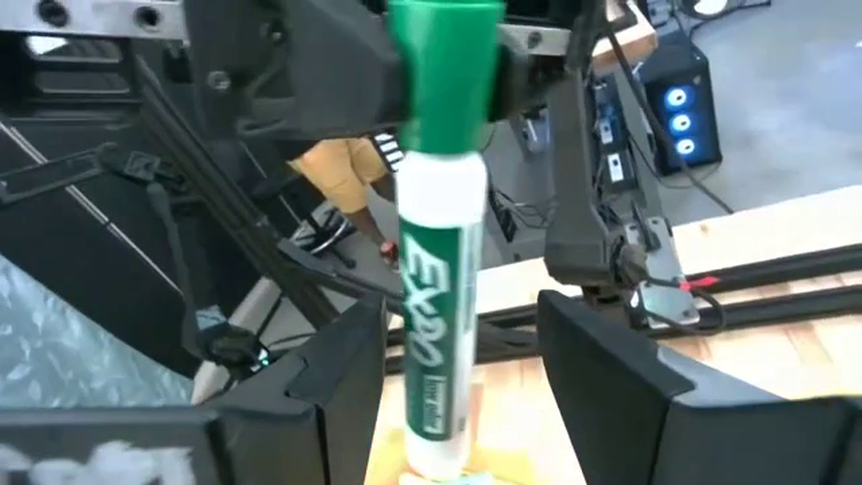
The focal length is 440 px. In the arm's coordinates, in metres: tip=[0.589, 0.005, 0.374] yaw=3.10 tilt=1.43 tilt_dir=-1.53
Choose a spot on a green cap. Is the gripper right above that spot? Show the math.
Green cap: at (450, 81)
Spot straight below the gripper: (469, 313)
Offset right in the picture ≈ 0.022 m (measured in the arm's xy plane; from this camera angle, the point appears left of the landing spot)
Offset up in the picture ≈ -0.015 m (measured in the arm's xy plane; from this camera angle, the point appears above the landing spot)
Picture right, in the arm's axes = (cos(yaw), sin(yaw)) = (cos(3.10), sin(3.10)) = (-0.999, 0.042)
Picture up, in the arm's axes = (-sin(yaw), cos(yaw)) = (-0.042, -0.999)
Move = offset right · picture right + offset up · picture up = 0.022 · (-0.999, 0.042) + (-0.015) · (-0.042, -0.999) = (-0.021, 0.016) m
Target = tip + move = (0.589, 0.005) + (-0.021, 0.016) = (0.568, 0.021) m
Length of the move = √((-0.021)² + 0.016²) = 0.026 m
Lined up (within 0.02 m)? 0.026 ≥ 0.02, so no
